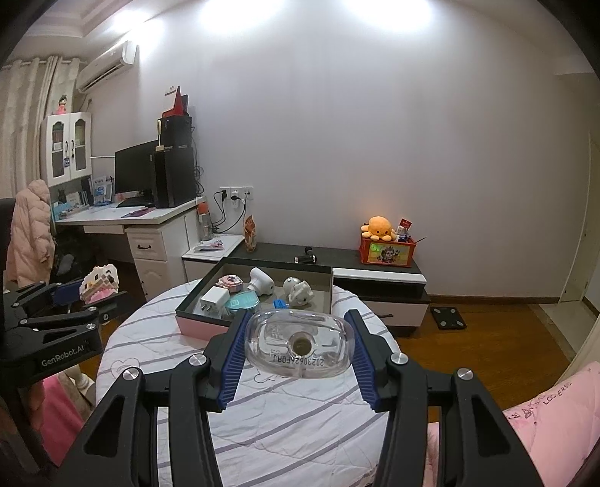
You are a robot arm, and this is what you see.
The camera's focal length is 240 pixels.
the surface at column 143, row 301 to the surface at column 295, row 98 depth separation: 25 centimetres
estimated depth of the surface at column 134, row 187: 144 centimetres
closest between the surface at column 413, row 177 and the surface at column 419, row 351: The surface at column 419, row 351
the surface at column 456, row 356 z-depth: 110 centimetres
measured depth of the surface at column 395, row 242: 132 centimetres
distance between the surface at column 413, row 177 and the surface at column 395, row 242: 47 centimetres
